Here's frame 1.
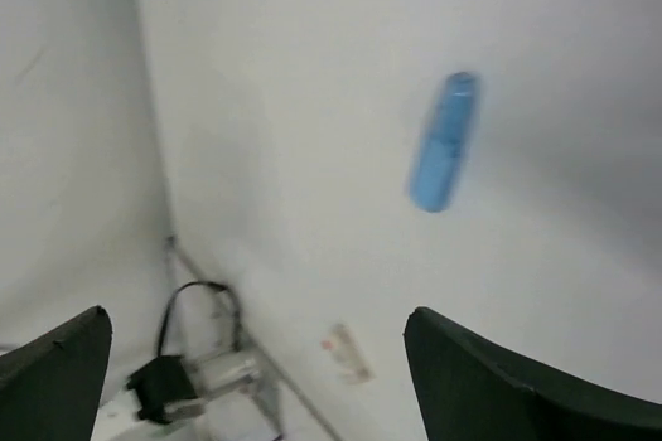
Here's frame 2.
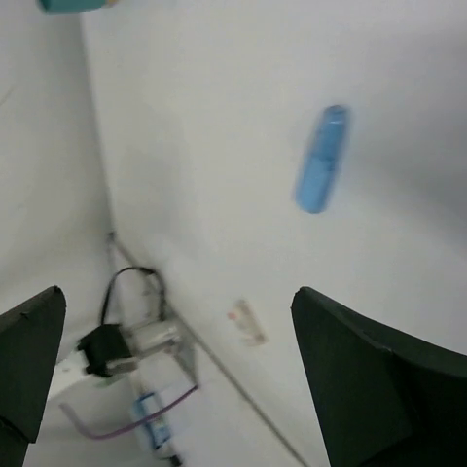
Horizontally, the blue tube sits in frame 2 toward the right.
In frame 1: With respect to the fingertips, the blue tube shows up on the right side of the frame.
